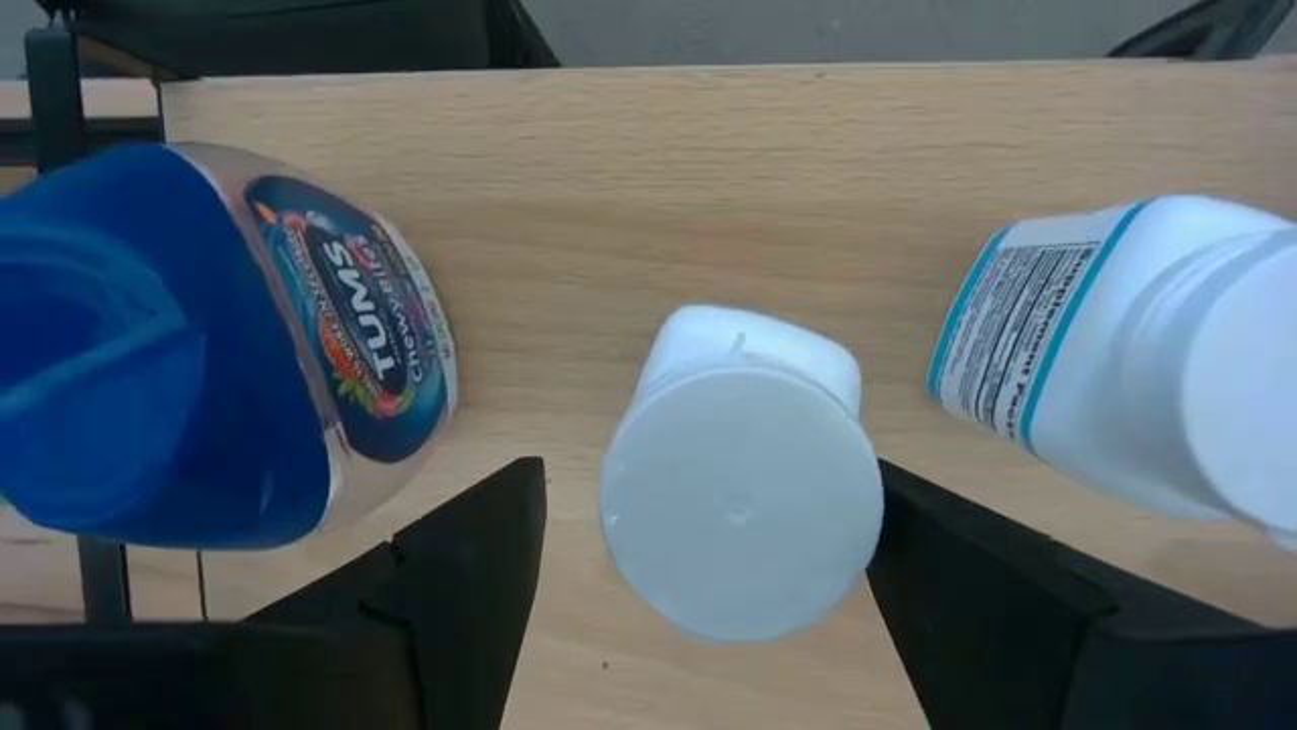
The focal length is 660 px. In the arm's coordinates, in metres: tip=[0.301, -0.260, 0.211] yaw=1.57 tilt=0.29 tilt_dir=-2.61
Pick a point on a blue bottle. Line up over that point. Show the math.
Blue bottle: at (175, 376)
Spot straight below the gripper: (707, 480)
Gap right in the picture ≈ -0.072 m
Gap up in the picture ≈ 0.019 m
Picture right, in the arm's axes = (cos(yaw), sin(yaw)) = (cos(1.57), sin(1.57)) = (0.001, 1.000)
Picture up, in the arm's axes = (-sin(yaw), cos(yaw)) = (-1.000, 0.001)
Move = gap right * picture right + gap up * picture up = -0.072 * (0.001, 1.000) + 0.019 * (-1.000, 0.001) = (-0.019, -0.072) m
Goal = tip + move = (0.301, -0.260) + (-0.019, -0.072) = (0.282, -0.332) m
Length of the move = sqrt((-0.019)^2 + (-0.072)^2) = 0.074 m
Lined up before moving (within 0.02 m)? 0.074 >= 0.02, so no
